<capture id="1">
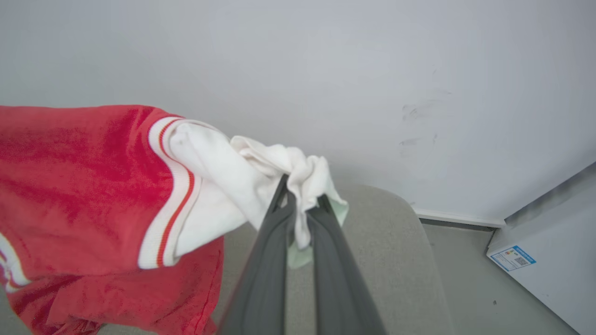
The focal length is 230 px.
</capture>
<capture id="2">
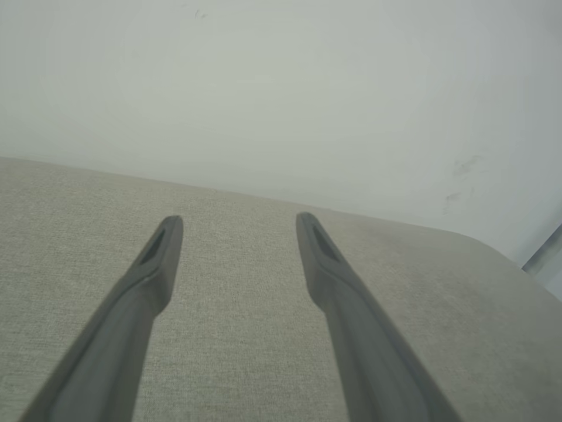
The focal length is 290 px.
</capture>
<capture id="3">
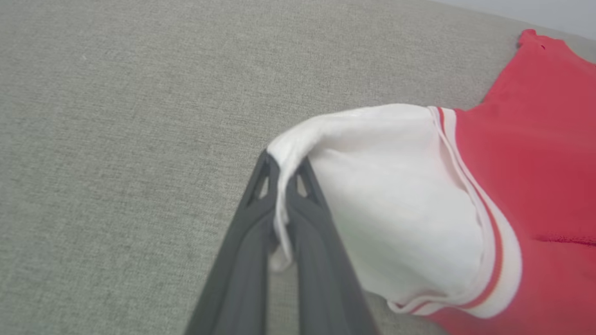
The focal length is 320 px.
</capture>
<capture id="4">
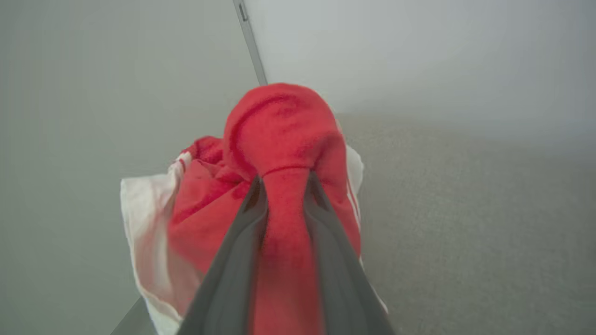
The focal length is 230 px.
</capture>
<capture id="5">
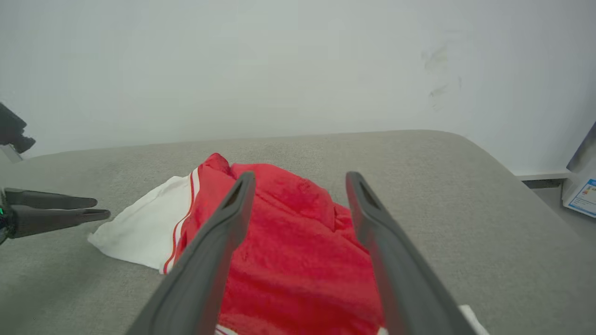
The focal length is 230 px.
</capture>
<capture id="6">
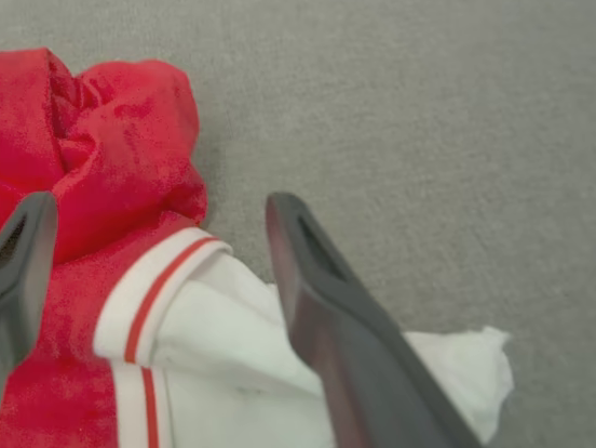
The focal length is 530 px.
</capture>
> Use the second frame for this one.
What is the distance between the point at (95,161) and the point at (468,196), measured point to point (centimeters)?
98.2cm
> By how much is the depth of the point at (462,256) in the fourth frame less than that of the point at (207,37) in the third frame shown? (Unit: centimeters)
4.7cm
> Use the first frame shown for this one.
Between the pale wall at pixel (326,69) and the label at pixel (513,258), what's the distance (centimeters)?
86.1cm
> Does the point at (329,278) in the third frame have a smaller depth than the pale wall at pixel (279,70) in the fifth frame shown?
yes
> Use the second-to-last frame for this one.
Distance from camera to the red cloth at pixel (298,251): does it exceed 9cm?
yes
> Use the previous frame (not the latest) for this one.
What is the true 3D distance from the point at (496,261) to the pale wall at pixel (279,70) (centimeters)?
55.5cm
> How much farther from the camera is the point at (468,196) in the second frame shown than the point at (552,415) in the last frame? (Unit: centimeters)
66.9cm
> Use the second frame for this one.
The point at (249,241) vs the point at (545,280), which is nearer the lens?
the point at (249,241)
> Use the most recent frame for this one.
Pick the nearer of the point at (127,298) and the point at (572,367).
the point at (127,298)
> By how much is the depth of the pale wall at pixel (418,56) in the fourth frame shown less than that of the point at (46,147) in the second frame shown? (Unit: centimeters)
9.9cm
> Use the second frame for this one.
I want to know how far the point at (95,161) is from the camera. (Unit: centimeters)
56.3cm
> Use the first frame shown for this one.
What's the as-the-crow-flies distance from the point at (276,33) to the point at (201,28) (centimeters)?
13.9cm
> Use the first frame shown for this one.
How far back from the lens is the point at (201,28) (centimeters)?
41.3cm
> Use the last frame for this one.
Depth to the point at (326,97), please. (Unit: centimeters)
27.8cm
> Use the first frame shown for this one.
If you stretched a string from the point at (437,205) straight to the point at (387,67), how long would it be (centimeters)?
55.8cm
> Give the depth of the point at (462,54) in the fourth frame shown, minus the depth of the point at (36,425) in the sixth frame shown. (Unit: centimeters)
20.9cm
